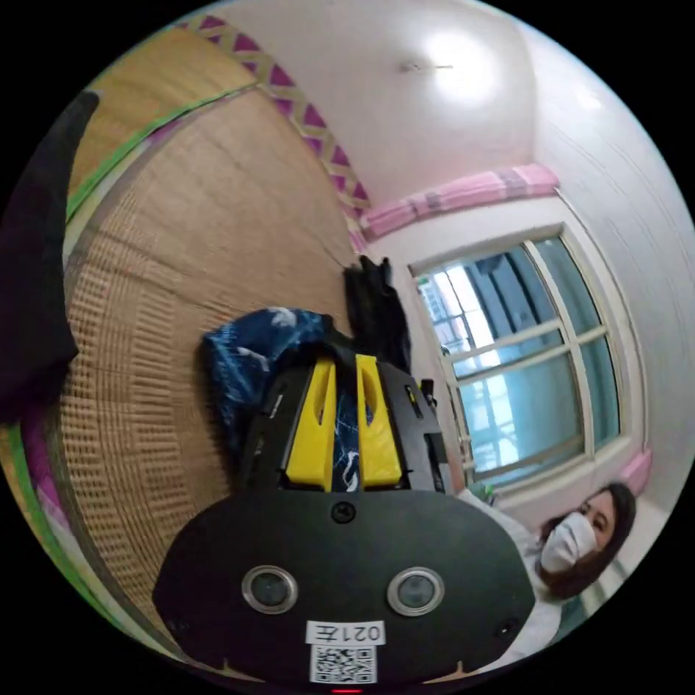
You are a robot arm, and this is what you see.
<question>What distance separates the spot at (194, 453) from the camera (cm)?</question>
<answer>15.9 centimetres</answer>
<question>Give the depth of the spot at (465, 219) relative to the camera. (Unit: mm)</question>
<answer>1691 millimetres</answer>
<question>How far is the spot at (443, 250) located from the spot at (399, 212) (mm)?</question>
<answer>593 millimetres</answer>
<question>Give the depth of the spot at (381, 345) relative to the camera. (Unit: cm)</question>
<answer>67.8 centimetres</answer>
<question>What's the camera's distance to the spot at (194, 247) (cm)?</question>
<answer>21.8 centimetres</answer>
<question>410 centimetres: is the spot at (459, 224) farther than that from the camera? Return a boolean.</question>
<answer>false</answer>
